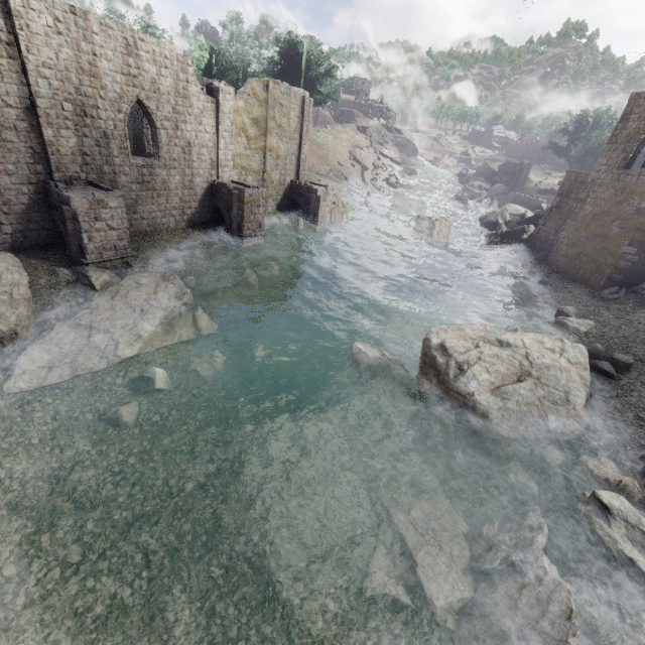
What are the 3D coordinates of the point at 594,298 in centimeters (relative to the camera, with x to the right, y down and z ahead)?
(1670, -146, 1983)

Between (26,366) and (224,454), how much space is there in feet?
23.8

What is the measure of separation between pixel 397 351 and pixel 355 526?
9.17 metres

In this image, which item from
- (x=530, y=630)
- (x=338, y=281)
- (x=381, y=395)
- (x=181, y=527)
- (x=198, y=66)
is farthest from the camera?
(x=198, y=66)

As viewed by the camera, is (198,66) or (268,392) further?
(198,66)

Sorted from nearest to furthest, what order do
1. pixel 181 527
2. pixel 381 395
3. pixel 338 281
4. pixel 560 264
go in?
pixel 181 527 < pixel 381 395 < pixel 338 281 < pixel 560 264

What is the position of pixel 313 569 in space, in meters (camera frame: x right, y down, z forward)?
(-0.21, 6.19, 8.06)

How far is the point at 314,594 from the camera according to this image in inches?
300

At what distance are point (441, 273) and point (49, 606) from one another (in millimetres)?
26628

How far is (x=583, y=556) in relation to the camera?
8.37 meters

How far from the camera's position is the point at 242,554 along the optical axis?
814 centimetres

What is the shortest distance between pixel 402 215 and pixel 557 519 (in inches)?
1410

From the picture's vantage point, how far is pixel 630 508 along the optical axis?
335 inches

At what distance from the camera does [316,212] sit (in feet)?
96.3

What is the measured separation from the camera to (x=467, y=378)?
449 inches

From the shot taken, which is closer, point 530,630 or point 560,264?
point 530,630

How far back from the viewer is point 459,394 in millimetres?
11320

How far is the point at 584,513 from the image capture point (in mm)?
8820

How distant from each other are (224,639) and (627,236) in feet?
87.1

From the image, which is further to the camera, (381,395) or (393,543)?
(381,395)

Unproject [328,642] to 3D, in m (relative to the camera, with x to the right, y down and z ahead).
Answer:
(0.12, 6.88, 6.93)

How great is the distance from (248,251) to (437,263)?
16004mm

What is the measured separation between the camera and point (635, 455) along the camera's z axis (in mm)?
10625
